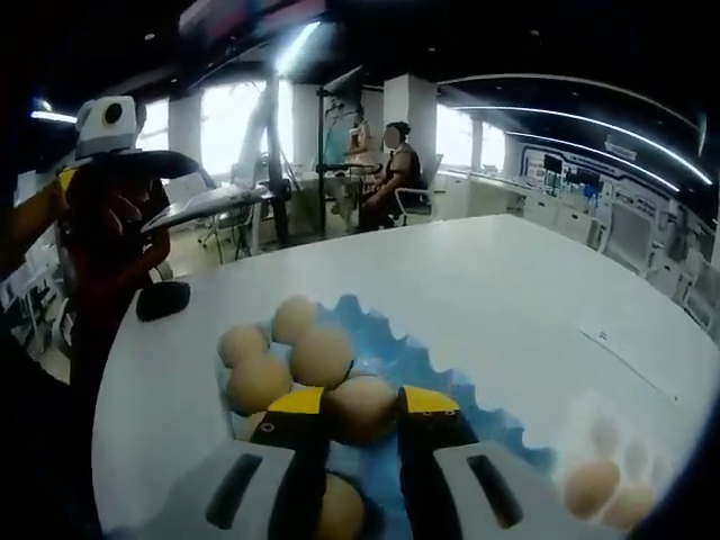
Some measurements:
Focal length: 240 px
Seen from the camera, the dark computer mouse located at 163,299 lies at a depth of 24.3 cm.
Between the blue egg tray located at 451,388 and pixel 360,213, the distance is 187.8 cm.
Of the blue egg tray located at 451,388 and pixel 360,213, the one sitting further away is pixel 360,213.
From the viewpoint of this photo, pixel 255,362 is 12.9 cm away.
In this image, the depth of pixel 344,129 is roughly 134.8 cm.
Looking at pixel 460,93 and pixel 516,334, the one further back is pixel 460,93.
